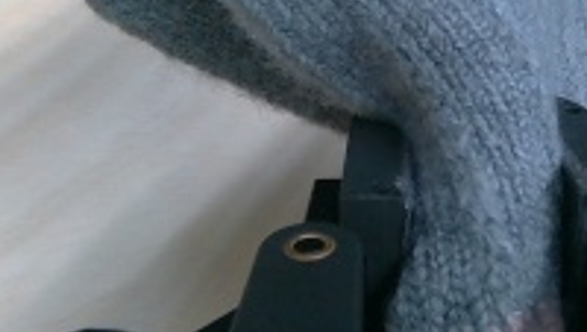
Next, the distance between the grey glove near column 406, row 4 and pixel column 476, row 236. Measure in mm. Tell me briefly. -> 33 mm or so.
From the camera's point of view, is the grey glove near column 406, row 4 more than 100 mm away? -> Nope.
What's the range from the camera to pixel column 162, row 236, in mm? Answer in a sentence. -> The depth is 182 mm.
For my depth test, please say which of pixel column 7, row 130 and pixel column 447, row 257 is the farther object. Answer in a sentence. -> Pixel column 7, row 130 lies farther out.
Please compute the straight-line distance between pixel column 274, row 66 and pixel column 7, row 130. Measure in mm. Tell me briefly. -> Close to 112 mm.
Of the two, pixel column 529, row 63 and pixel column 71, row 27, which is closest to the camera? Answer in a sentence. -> Pixel column 529, row 63 is in front.
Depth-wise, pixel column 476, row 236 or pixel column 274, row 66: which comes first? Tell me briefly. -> Pixel column 476, row 236, it seems.
